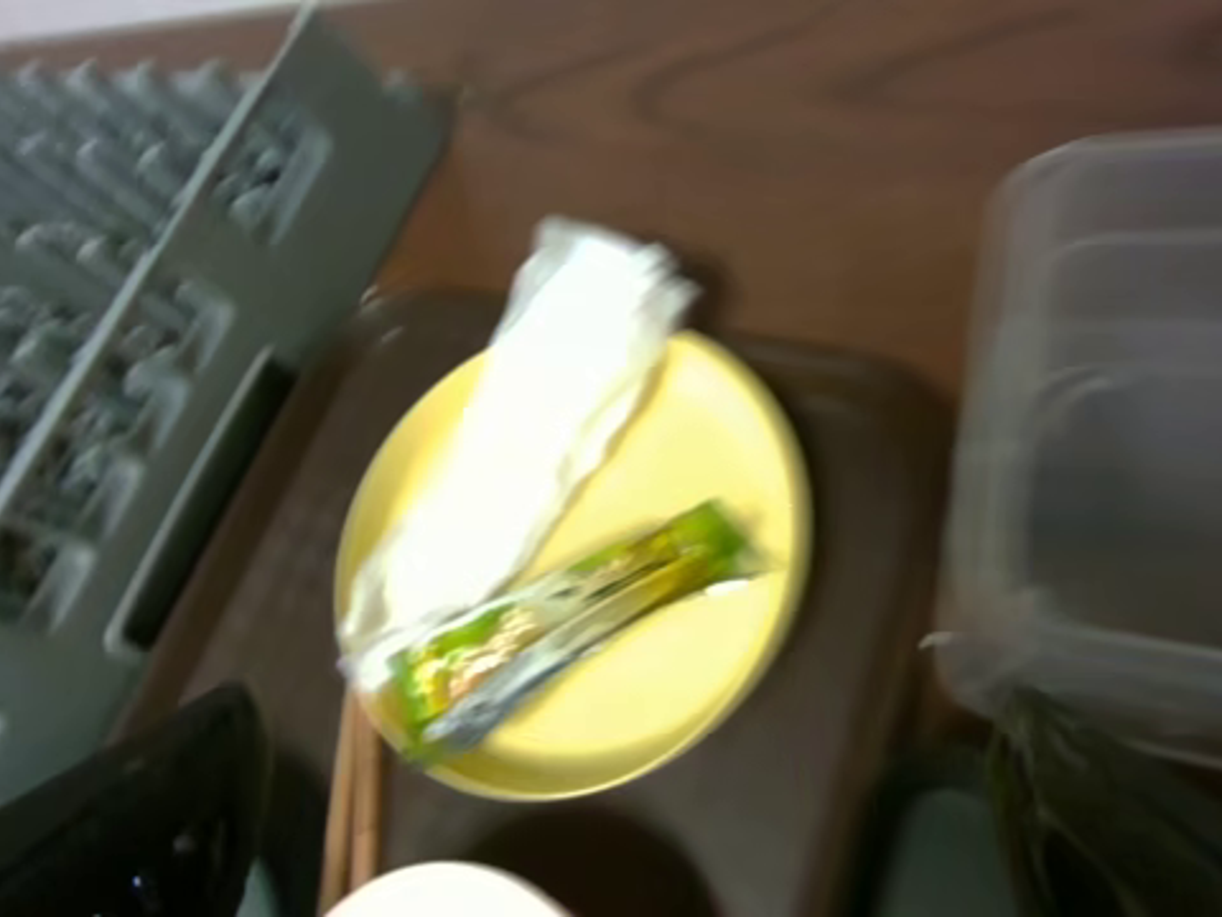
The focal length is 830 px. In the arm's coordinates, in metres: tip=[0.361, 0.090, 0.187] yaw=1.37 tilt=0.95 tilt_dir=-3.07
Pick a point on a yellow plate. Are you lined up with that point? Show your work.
Yellow plate: at (630, 709)
Spot straight below the gripper: (839, 828)
Offset right in the image: about -0.067 m
Offset up in the image: about 0.038 m
Image right, in the arm's axes = (cos(yaw), sin(yaw)) = (cos(1.37), sin(1.37)) = (0.199, 0.980)
Image up, in the arm's axes = (-sin(yaw), cos(yaw)) = (-0.980, 0.199)
Move = offset right * image right + offset up * image up = -0.067 * (0.199, 0.980) + 0.038 * (-0.980, 0.199) = (-0.051, -0.058) m
Goal = tip + move = (0.361, 0.090) + (-0.051, -0.058) = (0.310, 0.032) m
Length of the move = sqrt((-0.051)^2 + (-0.058)^2) = 0.077 m
Lined up (within 0.02 m)? 0.077 >= 0.02, so no
